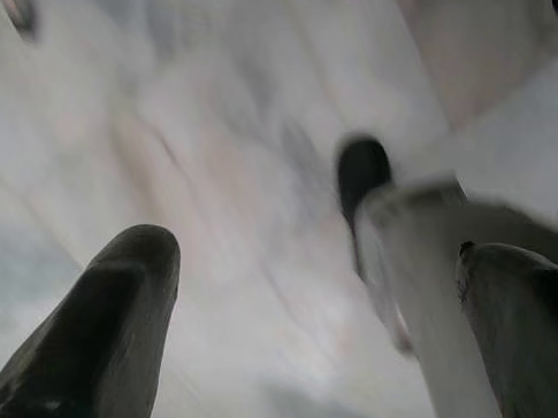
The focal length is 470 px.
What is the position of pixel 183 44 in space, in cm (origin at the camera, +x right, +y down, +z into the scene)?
(-12.3, -21.3, 60.3)

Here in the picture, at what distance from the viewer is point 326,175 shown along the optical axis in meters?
0.618

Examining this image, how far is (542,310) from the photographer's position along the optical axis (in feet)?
0.237

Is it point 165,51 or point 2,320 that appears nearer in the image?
point 165,51

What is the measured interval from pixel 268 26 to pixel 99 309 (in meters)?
0.580

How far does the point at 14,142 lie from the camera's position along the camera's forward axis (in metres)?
0.640

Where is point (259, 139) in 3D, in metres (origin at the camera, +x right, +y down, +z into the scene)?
(-0.025, -0.091, 0.617)

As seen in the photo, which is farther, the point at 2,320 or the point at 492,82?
the point at 2,320

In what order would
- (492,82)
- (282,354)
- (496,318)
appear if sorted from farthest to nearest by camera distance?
1. (282,354)
2. (492,82)
3. (496,318)

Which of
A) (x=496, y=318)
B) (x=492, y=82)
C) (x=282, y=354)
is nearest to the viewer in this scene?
(x=496, y=318)

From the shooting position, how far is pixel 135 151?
632 mm

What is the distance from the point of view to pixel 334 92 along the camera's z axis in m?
0.600

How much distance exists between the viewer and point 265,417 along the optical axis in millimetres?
686

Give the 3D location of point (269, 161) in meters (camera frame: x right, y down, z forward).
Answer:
(-0.011, -0.063, 0.620)

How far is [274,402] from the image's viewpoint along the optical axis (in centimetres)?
68.1

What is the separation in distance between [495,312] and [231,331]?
0.603m

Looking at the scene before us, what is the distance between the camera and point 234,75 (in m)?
0.605

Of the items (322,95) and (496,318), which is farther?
(322,95)

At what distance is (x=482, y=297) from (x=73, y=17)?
0.655 metres

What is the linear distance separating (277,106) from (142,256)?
0.548 metres

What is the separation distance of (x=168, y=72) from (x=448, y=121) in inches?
14.43

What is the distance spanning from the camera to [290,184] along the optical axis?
62.3cm

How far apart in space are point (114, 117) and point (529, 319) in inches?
24.60
